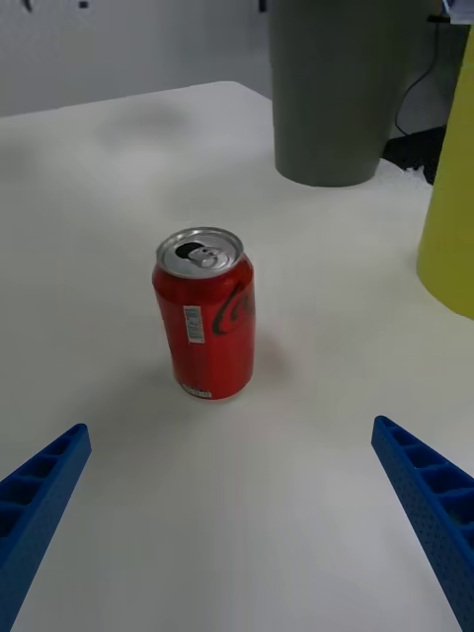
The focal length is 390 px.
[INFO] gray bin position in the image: 331,90
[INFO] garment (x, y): No garment in view.
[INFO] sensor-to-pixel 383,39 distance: 43 cm.
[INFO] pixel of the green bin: 455,198
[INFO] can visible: Yes.
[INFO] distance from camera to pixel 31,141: 71 cm.
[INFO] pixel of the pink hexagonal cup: Not visible.
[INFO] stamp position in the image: Stamp not visible.
